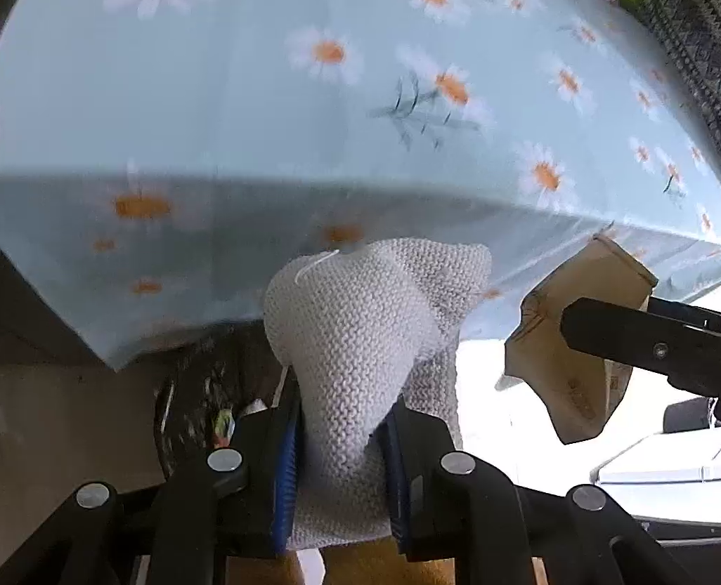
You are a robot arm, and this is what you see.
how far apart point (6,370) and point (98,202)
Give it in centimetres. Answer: around 89.9 centimeters
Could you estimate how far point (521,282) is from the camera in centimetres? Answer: around 38.4 centimeters
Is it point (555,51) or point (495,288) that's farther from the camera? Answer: point (495,288)
